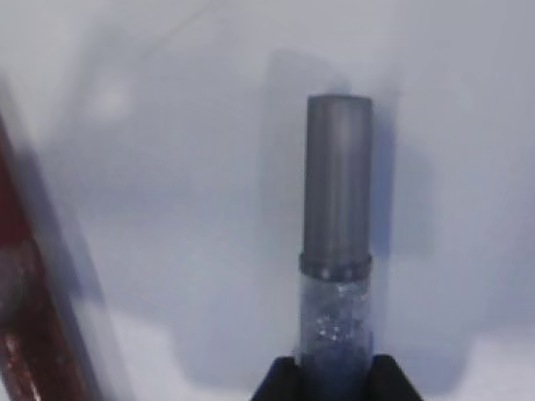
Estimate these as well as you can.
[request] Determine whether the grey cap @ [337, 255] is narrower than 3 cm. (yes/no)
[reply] yes
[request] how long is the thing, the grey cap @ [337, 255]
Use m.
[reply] I'd say 0.033 m.
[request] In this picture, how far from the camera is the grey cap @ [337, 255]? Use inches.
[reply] Somewhere near 4.2 in.
